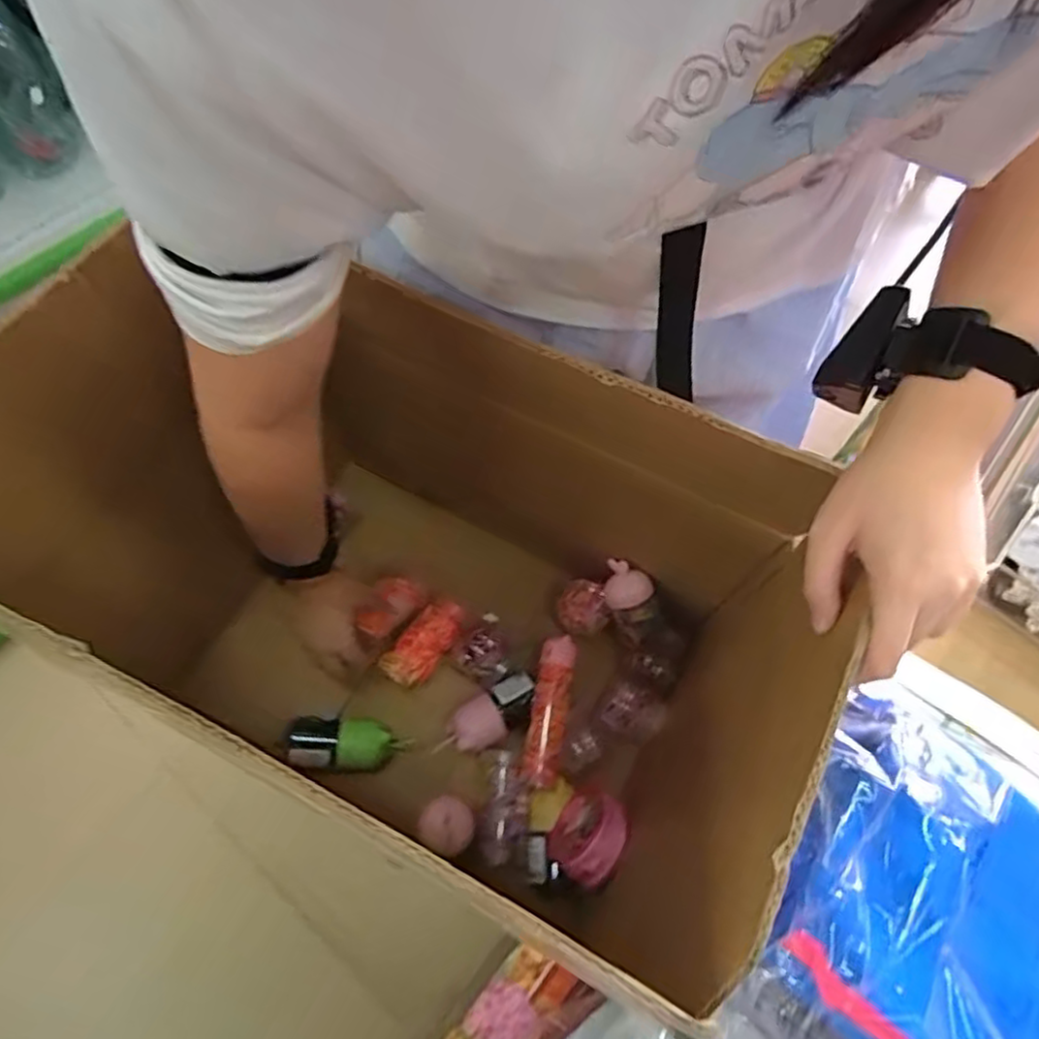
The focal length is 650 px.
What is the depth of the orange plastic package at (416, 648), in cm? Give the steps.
Opposite edges: (457, 604), (393, 682)
True span ≈ 11.9 cm
Span in pixels = √((457 − 393)² + (682 − 604)²) = 101 px
Distance = focal length × true span ÷ span in pixels = 650 × 11.9 ÷ 101 = 76.6 cm
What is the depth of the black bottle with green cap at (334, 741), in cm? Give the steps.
Opposite edges: (283, 741), (398, 748)
True span ≈ 12.4 cm
Span in pixels = √((398 − 283)² + (748 − 741)²) = 115 px
Distance = focal length × true span ÷ span in pixels = 650 × 12.4 ÷ 115 = 70.1 cm
